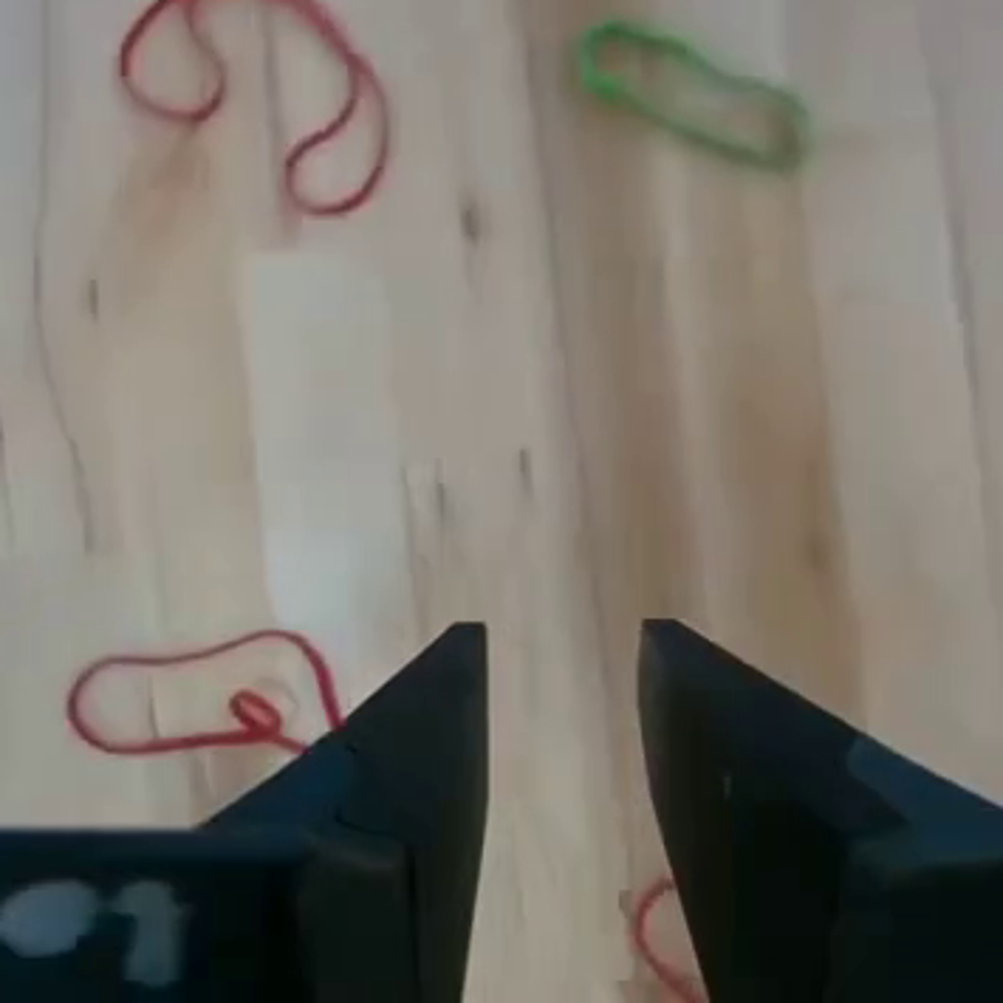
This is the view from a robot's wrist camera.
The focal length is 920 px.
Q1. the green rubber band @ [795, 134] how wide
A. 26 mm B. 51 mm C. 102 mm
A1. A.

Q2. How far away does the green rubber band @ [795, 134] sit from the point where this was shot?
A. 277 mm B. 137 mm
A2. A.

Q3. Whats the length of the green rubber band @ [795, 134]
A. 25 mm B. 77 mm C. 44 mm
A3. B.

